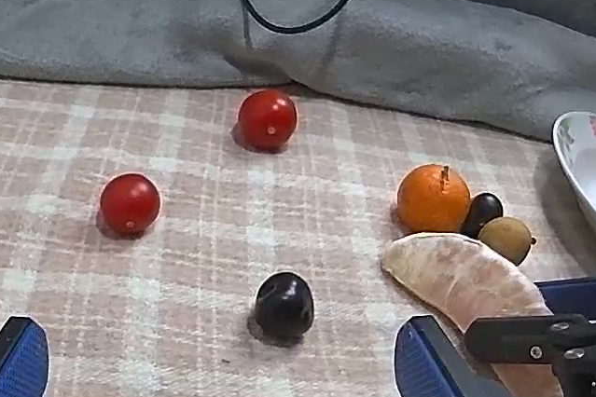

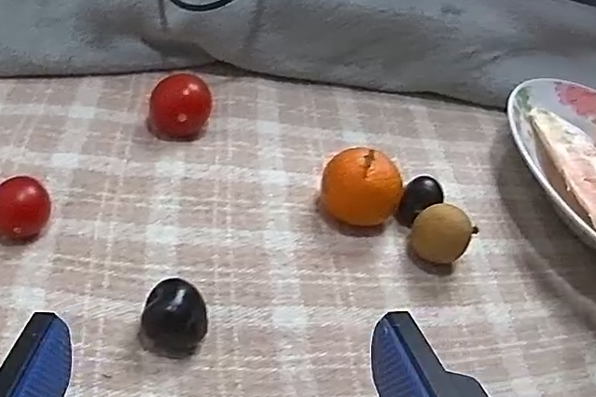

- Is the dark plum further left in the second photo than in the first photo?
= yes
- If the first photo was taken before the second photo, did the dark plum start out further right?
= yes
